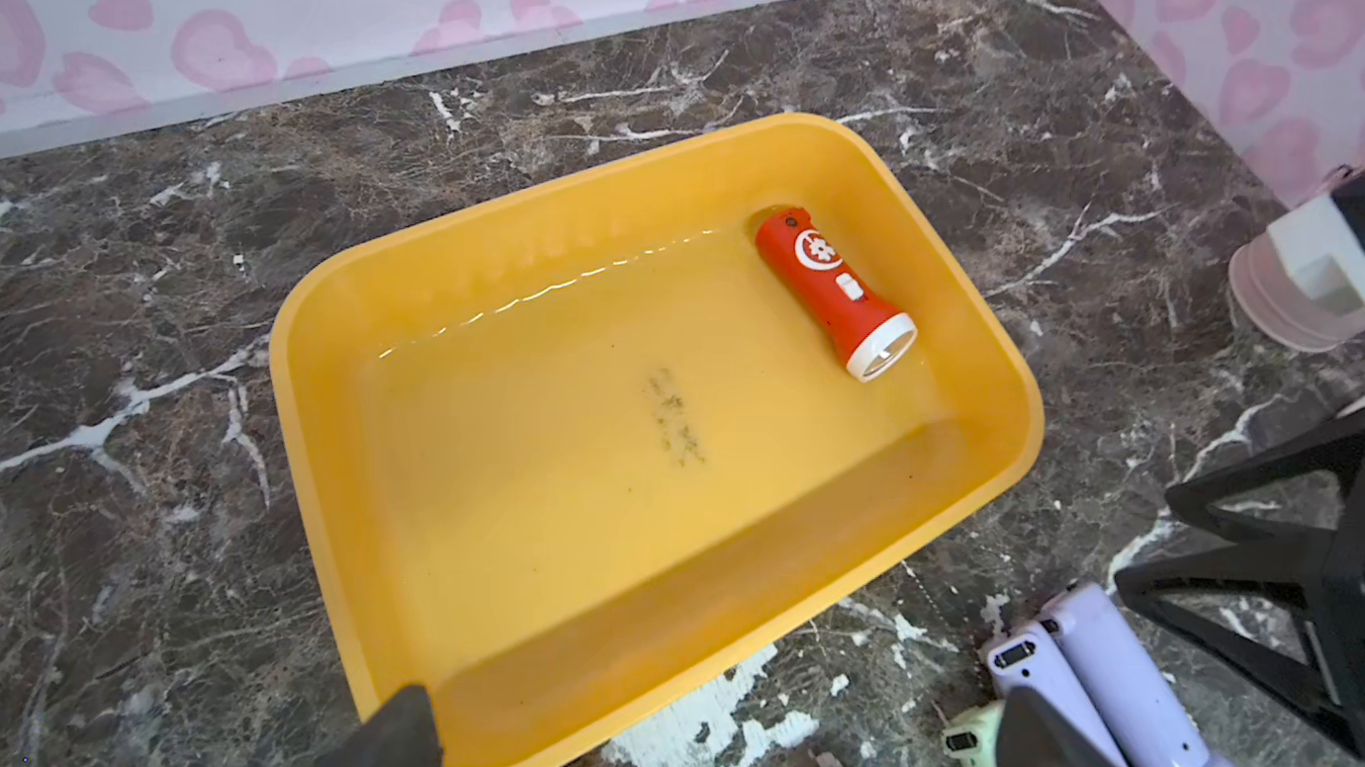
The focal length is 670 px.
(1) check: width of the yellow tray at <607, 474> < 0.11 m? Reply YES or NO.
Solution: NO
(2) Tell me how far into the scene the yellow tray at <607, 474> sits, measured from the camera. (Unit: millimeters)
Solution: ~374 mm
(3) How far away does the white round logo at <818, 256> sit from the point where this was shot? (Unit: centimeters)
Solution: ~42.1 cm
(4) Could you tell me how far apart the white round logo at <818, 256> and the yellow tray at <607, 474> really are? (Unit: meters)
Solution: ~0.180 m
